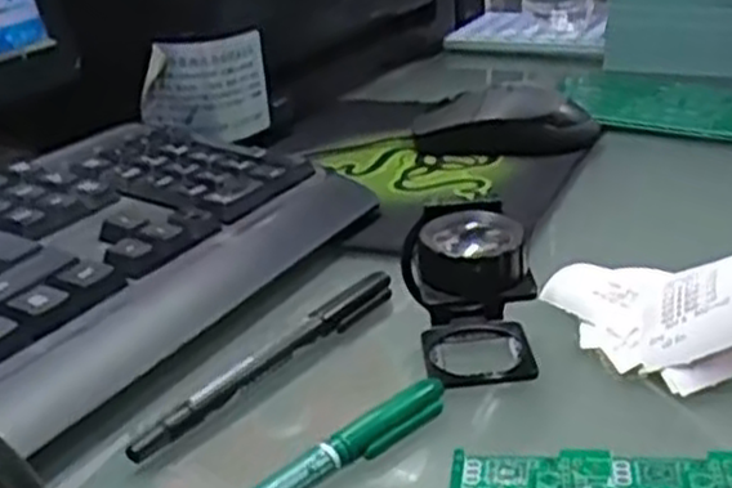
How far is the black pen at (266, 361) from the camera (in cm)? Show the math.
Edges: (126, 456), (391, 279)
Real span across the line of sight: about 12.1 cm
Span in the image = sqrt((391 - 126)^2 + (456 - 279)^2) = 319 px
Focal length: about 930 px
Depth = focal length * real span / span in the image = 930 * 12.1 / 319 = 35.3 cm
